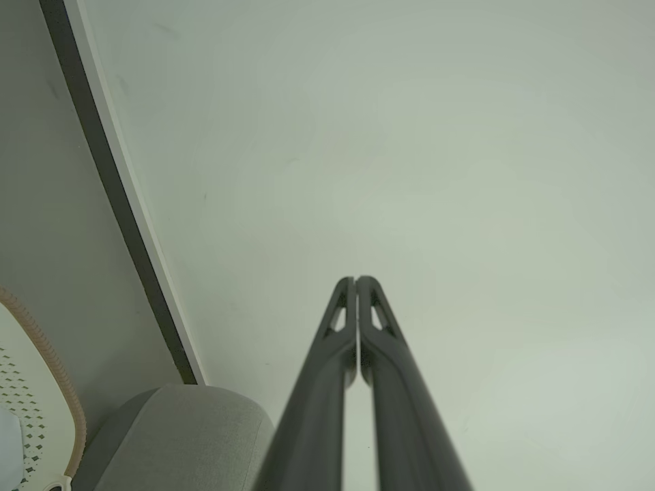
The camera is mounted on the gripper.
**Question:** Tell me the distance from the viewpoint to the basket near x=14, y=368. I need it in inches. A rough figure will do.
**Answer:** 16 inches.

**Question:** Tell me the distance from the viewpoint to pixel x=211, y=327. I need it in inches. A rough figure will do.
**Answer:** 34 inches.

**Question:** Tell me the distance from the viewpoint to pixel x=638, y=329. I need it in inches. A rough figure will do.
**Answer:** 29 inches.

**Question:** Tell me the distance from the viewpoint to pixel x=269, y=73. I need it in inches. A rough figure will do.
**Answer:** 22 inches.

